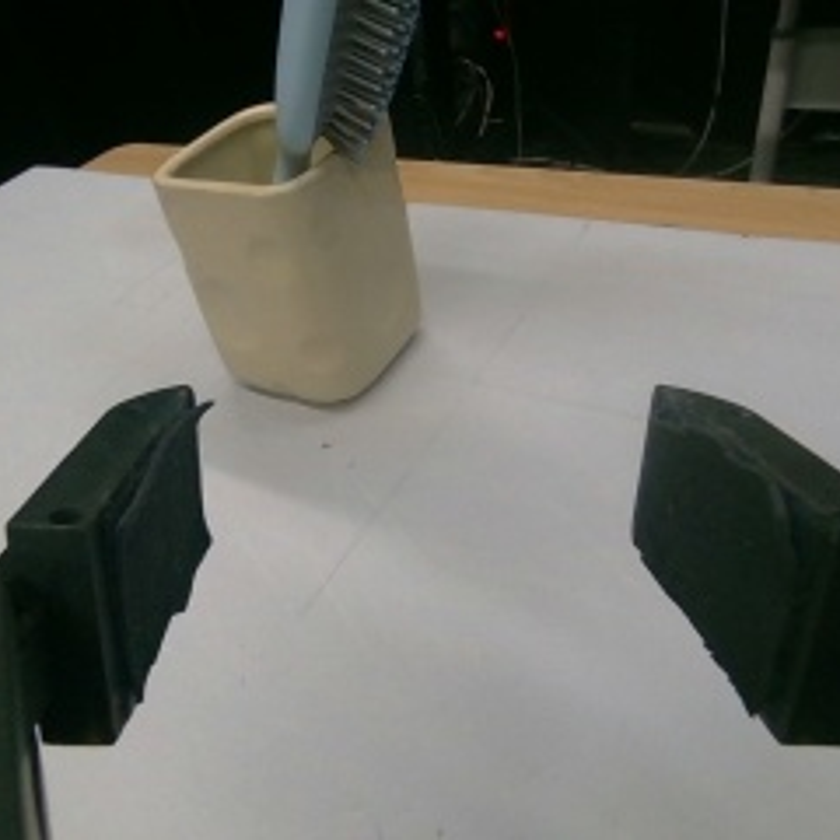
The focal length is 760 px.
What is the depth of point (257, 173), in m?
0.354
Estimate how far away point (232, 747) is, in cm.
23.0
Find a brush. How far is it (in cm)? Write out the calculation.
Location: (313, 89)
Opposite edges: (277, 88), (389, 92)
Apparent size = sqrt((389 - 277)^2 + (92 - 88)^2) = 112 px
Physical size: about 3.9 cm
Depth = focal length * physical size / apparent size = 760 * 3.9 / 112 = 26.5 cm
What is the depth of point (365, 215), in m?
0.301
